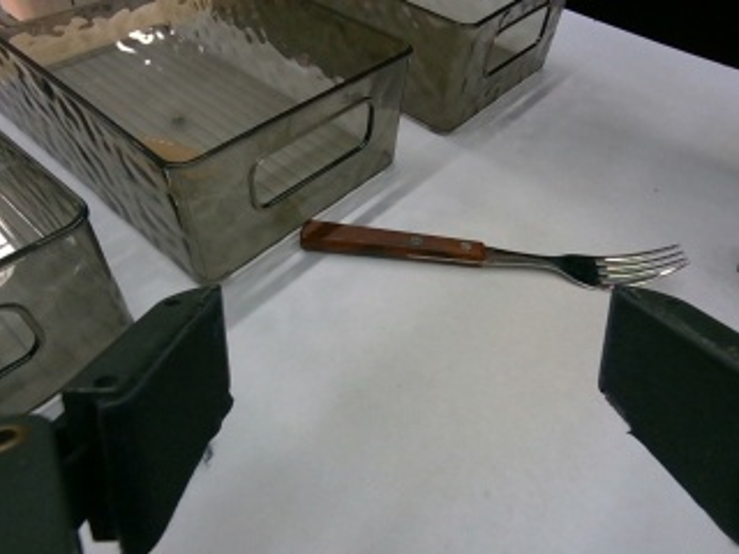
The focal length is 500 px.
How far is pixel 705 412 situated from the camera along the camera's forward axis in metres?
0.07

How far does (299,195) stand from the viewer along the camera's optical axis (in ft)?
0.86

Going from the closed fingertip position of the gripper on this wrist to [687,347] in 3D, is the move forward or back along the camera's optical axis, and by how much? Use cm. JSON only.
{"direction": "back", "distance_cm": 3.8}

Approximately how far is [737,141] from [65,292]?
44.7cm

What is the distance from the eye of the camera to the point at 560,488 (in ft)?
0.65

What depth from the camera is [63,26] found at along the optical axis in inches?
14.46

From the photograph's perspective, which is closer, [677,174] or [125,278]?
[125,278]

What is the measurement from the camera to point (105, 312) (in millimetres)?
203

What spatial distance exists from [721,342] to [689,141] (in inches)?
14.42

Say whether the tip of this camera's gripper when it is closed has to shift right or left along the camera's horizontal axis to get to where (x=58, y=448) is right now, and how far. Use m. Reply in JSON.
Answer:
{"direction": "left", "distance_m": 0.050}

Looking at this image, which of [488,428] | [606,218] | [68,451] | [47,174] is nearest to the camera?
[68,451]

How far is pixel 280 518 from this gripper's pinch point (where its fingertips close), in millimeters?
118

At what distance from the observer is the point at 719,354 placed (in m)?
0.07

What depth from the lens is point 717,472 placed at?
7.2cm

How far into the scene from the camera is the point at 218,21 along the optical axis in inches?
14.64

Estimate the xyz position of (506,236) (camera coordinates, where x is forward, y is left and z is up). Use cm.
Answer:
(29.0, -8.0, 2.3)

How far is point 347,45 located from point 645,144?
0.748 feet

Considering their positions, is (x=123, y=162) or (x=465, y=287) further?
(x=465, y=287)

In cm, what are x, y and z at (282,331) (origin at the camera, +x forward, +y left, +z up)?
(23.8, 4.1, -2.6)

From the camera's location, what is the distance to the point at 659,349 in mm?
81

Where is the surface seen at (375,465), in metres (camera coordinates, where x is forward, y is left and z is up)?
(0.200, -0.002, -0.075)

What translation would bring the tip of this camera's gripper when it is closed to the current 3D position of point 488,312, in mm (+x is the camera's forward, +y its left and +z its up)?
(139, -49, -11)

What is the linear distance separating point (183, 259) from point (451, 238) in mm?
138

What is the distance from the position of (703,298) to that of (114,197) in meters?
0.32

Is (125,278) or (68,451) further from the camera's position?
(125,278)

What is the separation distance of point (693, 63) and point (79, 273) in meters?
0.53

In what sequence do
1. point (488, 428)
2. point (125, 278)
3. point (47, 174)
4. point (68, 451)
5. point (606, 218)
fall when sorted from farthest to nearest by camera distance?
point (606, 218), point (125, 278), point (488, 428), point (47, 174), point (68, 451)
